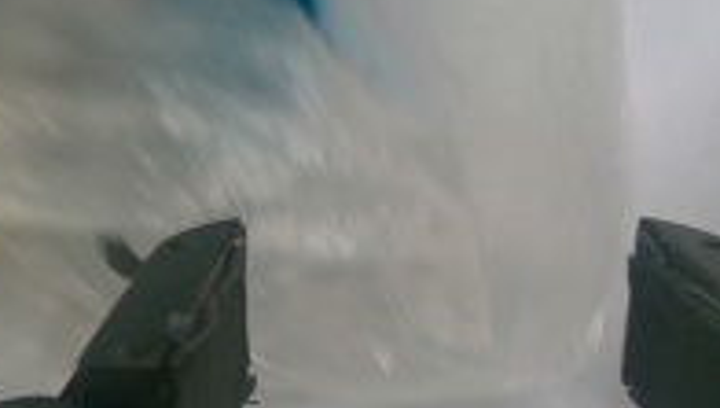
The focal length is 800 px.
Question: Could you tell me how far apart the surface at (663,343) and the surface at (306,395) really are in centimetres? A rough figure will do. Answer in JSON.
Answer: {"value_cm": 12}

Question: Range to the surface at (306,395) in centimetres? A rough figure will do. Answer in JSON.
Answer: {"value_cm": 19}

Question: How far is the surface at (589,402) to the surface at (681,178) in centimetres? A rough figure will do. Answer in JSON.
Answer: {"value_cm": 7}

Question: Of the surface at (214,270) and the surface at (681,178), which sits deeper in the scene? Answer in JSON.
Answer: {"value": "surface at (681,178)"}

Question: Less than 17 centimetres between the lens and the surface at (641,141)? Answer in JSON.
Answer: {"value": false}

Question: How far away from the viewer does the surface at (589,402) sit in centimetres? A rough figure will do. Answer in JSON.
Answer: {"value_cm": 18}

Question: In this picture, how far from the camera is the surface at (207,273) in centimetres? A rough figure will do. Answer in JSON.
Answer: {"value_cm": 9}

